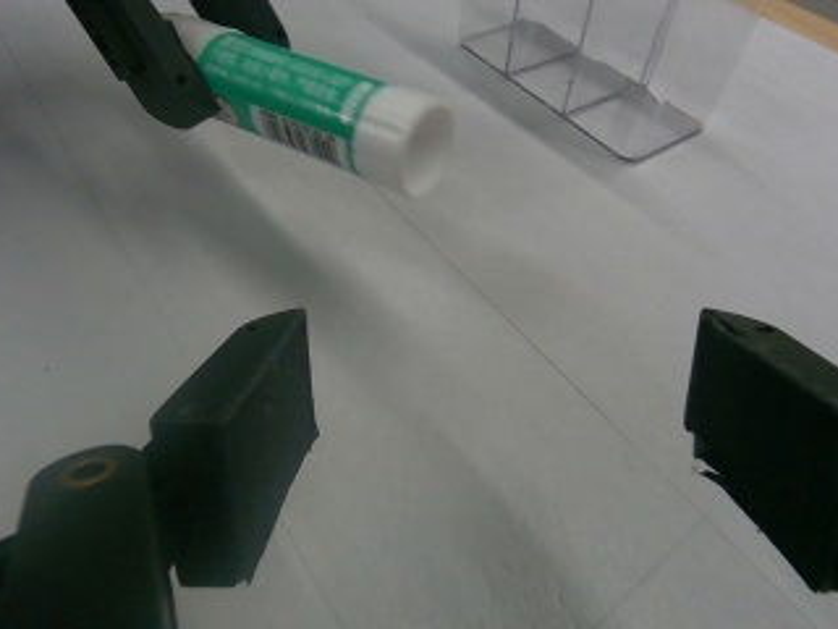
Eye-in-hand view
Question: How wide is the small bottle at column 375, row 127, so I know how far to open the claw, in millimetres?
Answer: 23mm

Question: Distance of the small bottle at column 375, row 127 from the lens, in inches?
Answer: 5.5in

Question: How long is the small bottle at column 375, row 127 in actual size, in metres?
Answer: 0.070m

